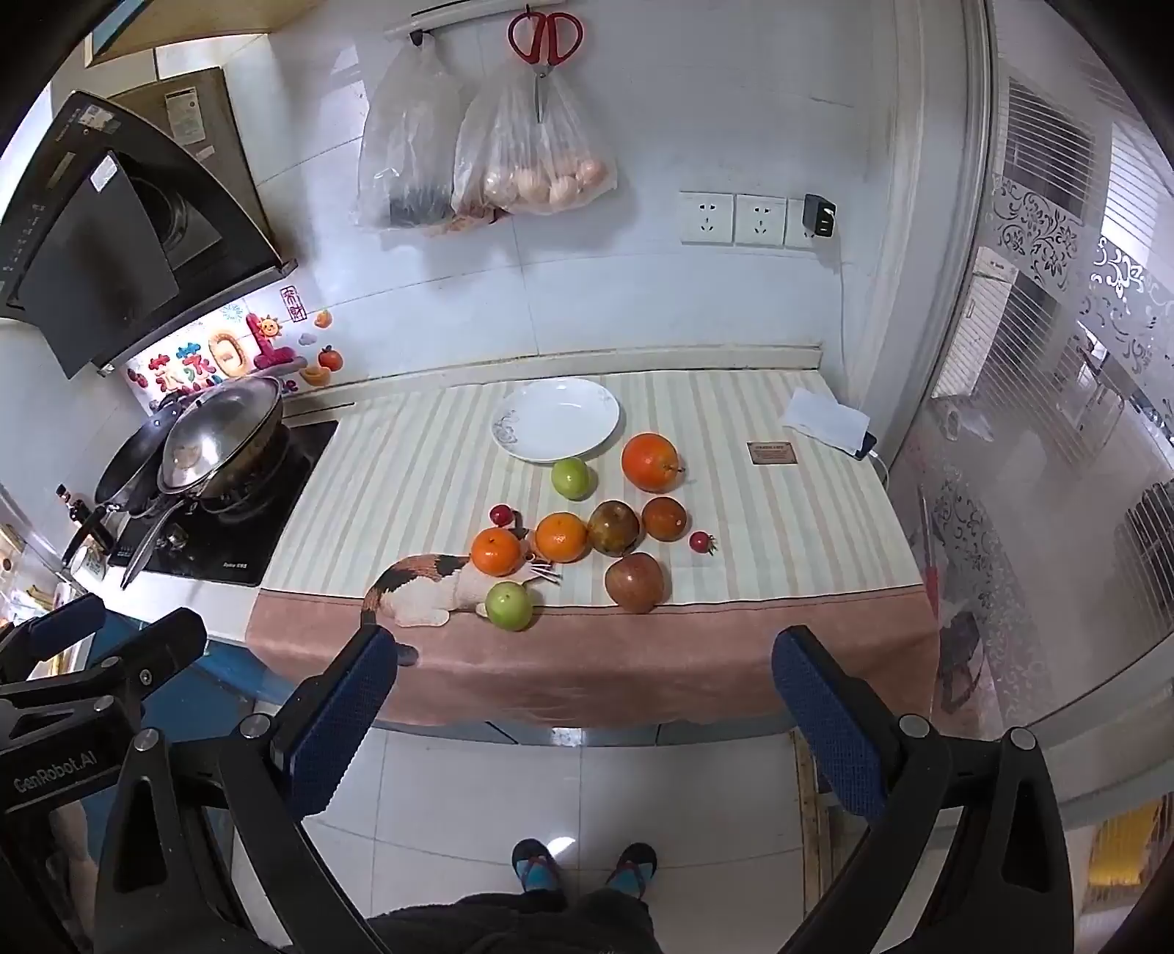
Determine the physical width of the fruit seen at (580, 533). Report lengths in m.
Best guess: 0.073 meters.
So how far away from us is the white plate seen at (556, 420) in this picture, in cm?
Maybe 74.1 centimeters.
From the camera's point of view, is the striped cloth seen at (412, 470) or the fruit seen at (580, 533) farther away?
The more distant is the striped cloth.
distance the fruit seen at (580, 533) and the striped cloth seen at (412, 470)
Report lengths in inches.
Estimated: 13.2 inches.
